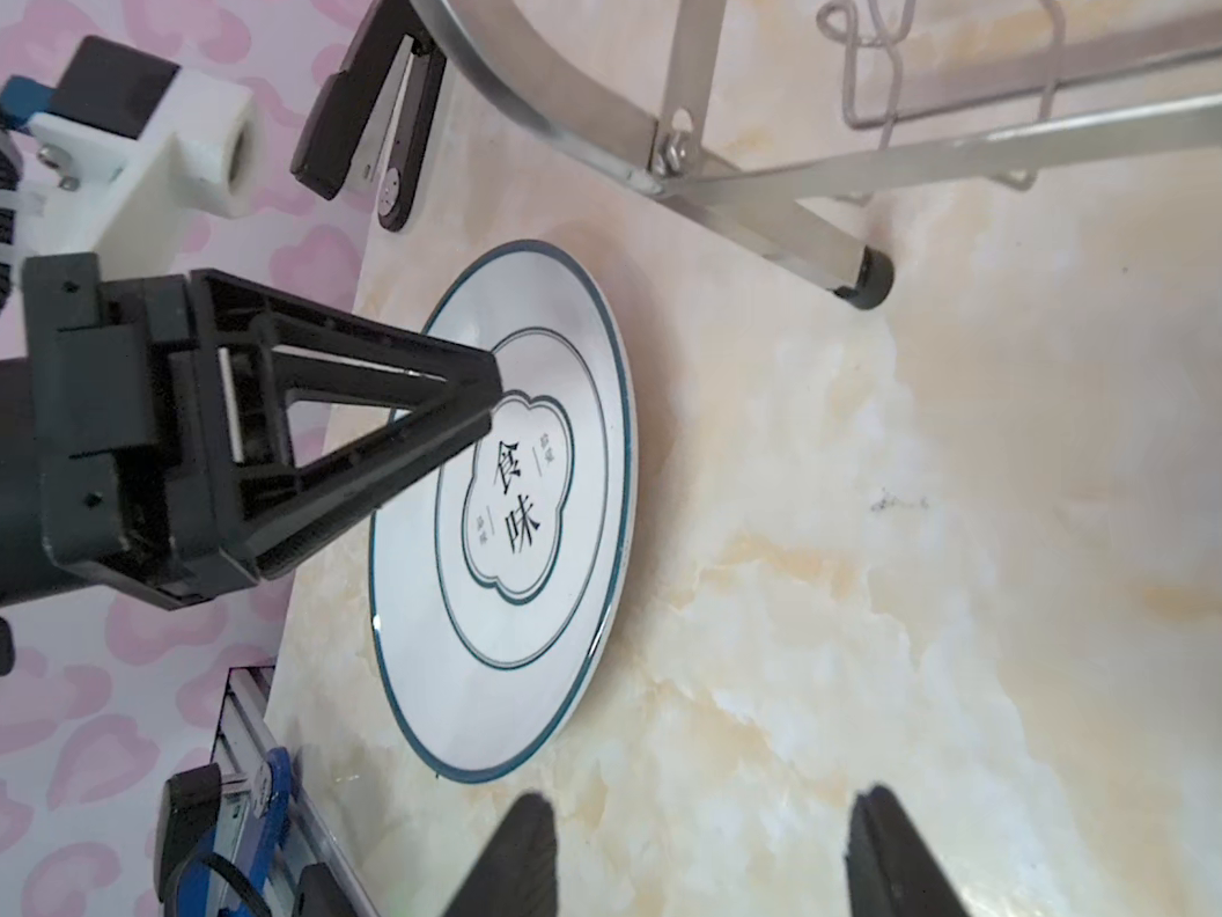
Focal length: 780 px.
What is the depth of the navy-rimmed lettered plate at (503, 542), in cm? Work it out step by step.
Real size ≈ 20.5 cm
Opposite edges: (438, 772), (576, 263)
Size in the image = √((576 − 438)² + (772 − 263)²) = 527 px
Depth = focal length × real size ÷ size in the image = 780 × 20.5 ÷ 527 = 30.3 cm
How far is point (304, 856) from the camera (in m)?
0.429
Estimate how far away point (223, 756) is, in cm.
56.2
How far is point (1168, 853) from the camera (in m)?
0.149
